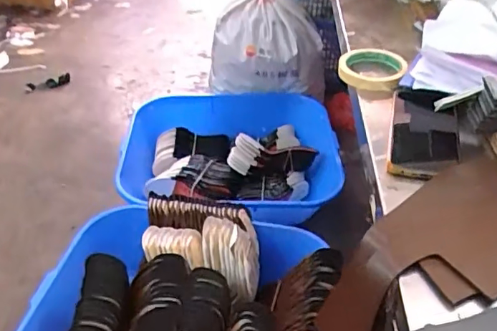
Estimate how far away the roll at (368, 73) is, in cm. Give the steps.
Opposite edges: (337, 66), (407, 70)
Real size ≈ 9.8 cm
Size in pixels = √((407 − 337)² + (70 − 66)²) = 70 px
Focal length ≈ 500 px
Distance from the camera = focal length × real size / size in pixels = 500 × 9.8 / 70 = 70.0 cm
